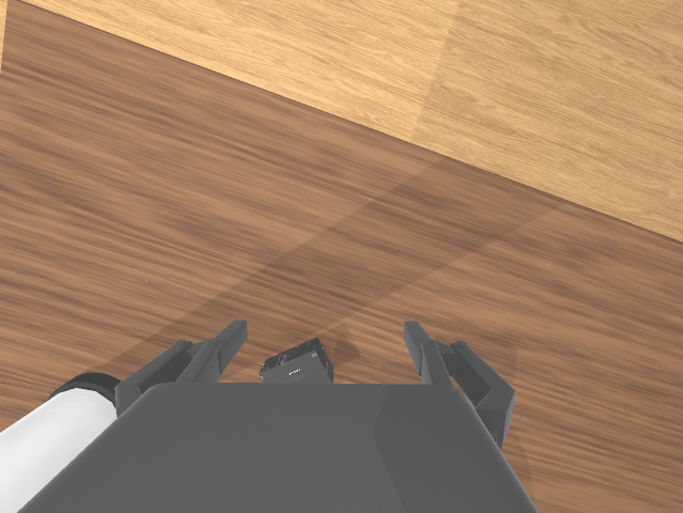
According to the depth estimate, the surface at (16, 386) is 316 millimeters from the camera.
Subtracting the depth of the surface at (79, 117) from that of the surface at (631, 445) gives 73 millimeters.
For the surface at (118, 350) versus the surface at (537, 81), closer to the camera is the surface at (118, 350).
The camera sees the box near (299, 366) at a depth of 282 millimeters.
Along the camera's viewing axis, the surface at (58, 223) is 282 millimeters out.
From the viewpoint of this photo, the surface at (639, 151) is 1177 millimeters away.
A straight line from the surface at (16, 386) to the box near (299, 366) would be 333 millimeters long.
